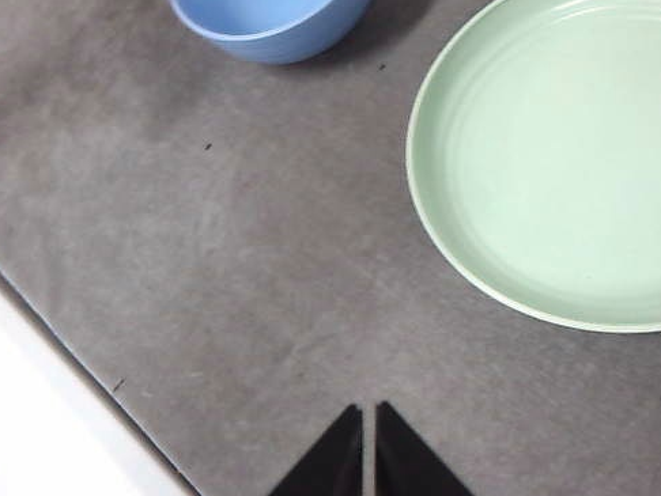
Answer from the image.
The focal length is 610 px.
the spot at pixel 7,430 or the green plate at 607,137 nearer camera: green plate at 607,137
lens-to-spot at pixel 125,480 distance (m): 0.336
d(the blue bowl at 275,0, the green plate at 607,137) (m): 0.239
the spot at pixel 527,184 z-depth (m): 0.316
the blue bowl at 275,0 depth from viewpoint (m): 0.426
